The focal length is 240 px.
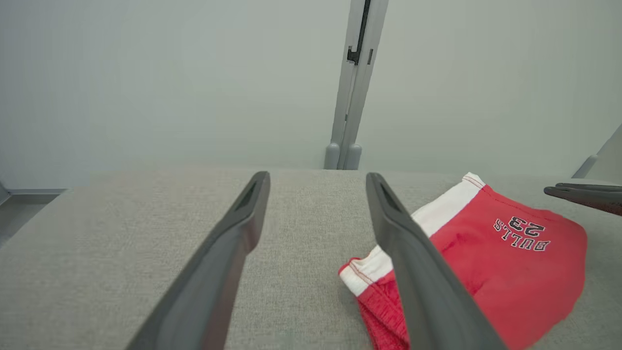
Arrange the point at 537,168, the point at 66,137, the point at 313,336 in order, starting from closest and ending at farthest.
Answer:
the point at 313,336 → the point at 66,137 → the point at 537,168

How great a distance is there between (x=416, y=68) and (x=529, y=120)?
1.425 ft

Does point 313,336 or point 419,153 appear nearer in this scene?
point 313,336

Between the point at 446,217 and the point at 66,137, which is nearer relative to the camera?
the point at 446,217

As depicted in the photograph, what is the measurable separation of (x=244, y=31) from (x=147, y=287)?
509mm

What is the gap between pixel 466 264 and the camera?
0.242 meters

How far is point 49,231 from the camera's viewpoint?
0.866 ft

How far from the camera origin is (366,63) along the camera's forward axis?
0.576m

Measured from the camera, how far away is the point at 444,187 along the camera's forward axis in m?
0.389

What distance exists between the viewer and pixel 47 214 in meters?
0.289

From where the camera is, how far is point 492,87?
2.090 ft

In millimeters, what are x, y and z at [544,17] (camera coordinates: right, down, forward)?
(564, -380, 533)

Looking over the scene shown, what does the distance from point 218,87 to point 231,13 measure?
16.7cm

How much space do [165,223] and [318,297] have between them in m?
0.193

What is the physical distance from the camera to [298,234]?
27.9 centimetres

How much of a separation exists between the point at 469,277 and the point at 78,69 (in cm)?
81.4

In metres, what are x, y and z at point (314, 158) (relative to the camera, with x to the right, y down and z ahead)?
(0.010, -0.051, 0.738)

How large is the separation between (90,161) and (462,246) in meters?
0.891

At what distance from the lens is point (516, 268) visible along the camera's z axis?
0.237 m

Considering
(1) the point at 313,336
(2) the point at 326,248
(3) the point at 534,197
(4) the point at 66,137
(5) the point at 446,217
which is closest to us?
(1) the point at 313,336

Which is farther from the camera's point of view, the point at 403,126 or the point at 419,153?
the point at 419,153

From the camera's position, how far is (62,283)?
0.217 m

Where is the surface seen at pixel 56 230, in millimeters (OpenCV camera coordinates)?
(-295, 65, 266)
